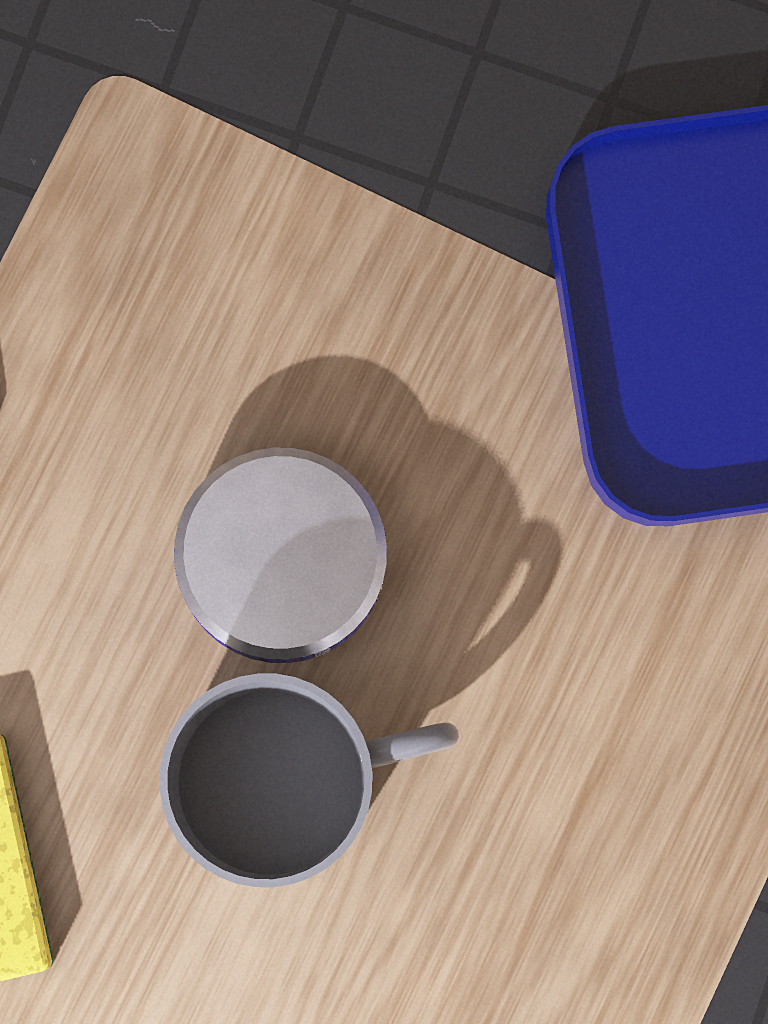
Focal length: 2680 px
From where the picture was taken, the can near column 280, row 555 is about 1066 mm away.
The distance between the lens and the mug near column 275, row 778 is 1087 mm.
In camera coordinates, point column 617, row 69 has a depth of 1129 mm.
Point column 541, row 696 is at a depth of 1097 mm.
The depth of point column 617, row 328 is 1112 mm.
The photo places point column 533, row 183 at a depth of 1122 mm.
